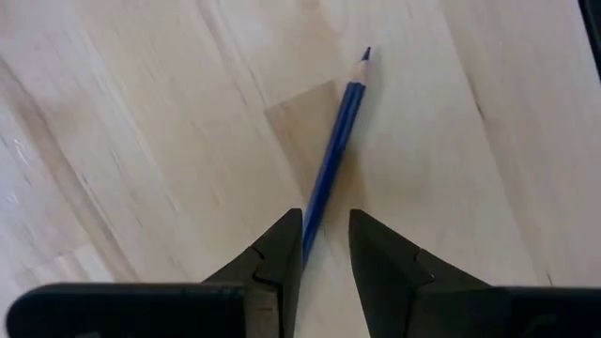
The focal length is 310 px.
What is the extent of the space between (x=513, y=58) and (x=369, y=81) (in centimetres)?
5.9

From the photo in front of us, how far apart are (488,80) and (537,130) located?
0.031 meters

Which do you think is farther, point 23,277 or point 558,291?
point 23,277

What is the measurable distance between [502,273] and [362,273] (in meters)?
0.091

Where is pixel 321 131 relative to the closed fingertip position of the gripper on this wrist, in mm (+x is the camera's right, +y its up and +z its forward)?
(-2, 35, 16)

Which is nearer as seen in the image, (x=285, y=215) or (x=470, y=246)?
(x=285, y=215)

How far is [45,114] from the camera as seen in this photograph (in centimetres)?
12.2

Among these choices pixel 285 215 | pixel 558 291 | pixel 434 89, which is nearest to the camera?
pixel 558 291

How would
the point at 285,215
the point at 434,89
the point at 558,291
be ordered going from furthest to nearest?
1. the point at 434,89
2. the point at 285,215
3. the point at 558,291

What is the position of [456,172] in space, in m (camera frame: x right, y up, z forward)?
(0.066, 0.000, 0.129)

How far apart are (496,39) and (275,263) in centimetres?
12.3

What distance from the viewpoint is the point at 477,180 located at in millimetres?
130

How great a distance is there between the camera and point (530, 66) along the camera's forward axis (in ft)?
0.403

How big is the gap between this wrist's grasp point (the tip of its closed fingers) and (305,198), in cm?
2.4

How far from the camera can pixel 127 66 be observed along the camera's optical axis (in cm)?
12.0

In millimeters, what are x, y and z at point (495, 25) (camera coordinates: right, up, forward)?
(77, 58, 120)

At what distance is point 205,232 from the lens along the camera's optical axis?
13.2cm

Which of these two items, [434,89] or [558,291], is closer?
[558,291]

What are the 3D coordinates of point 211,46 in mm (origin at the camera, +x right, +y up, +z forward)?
(-36, 49, 119)

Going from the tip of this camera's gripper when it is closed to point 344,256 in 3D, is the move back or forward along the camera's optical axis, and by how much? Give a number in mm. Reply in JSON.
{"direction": "forward", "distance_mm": 25}

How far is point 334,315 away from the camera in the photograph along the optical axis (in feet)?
0.456

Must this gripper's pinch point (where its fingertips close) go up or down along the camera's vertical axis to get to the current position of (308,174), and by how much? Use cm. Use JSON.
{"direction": "up", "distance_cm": 1.8}

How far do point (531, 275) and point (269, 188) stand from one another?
12.5 cm

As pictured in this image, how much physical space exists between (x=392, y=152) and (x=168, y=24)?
0.103 m

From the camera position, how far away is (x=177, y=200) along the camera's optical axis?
0.129 metres

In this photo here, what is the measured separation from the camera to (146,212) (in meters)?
0.130

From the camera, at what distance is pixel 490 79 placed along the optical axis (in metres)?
0.123
